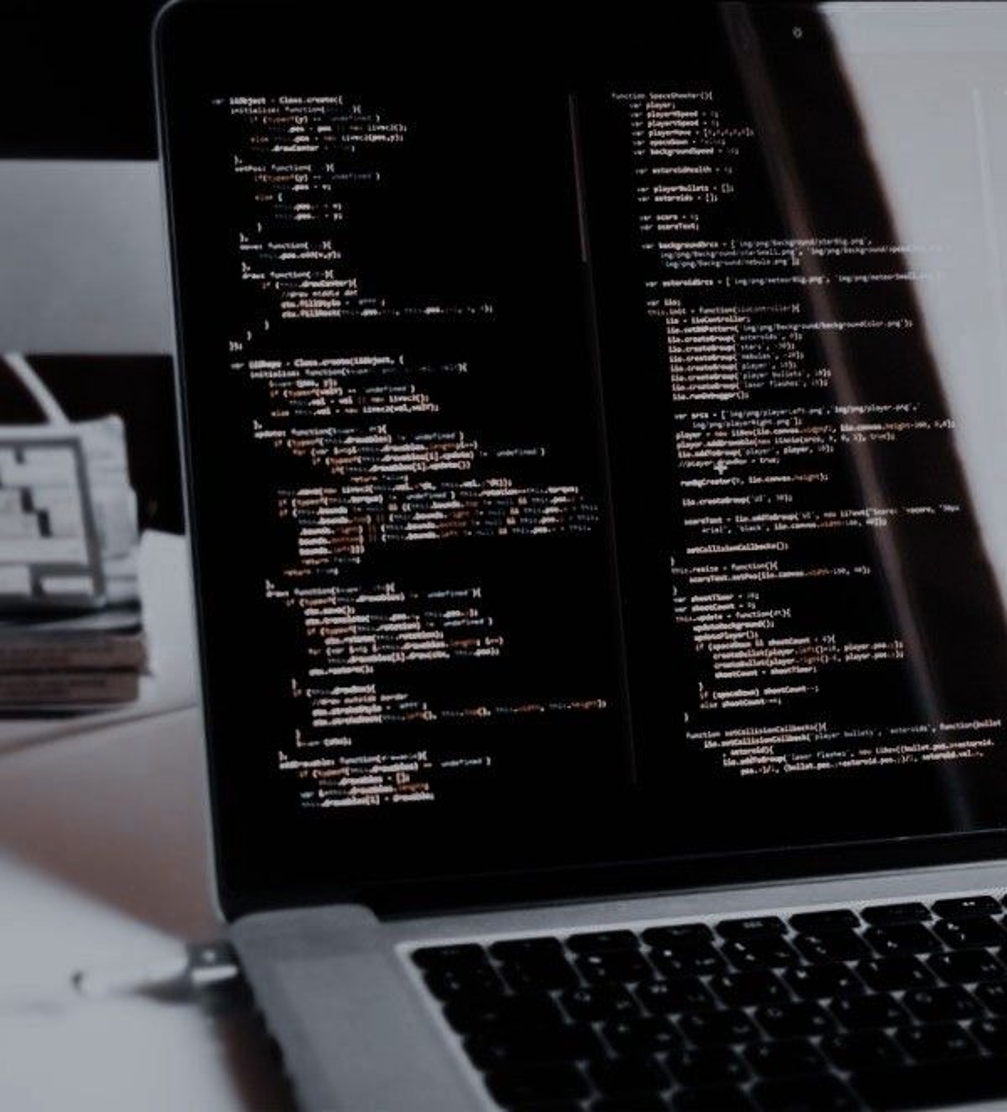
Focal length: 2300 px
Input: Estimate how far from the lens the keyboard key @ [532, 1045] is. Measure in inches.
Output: 19.1 in.
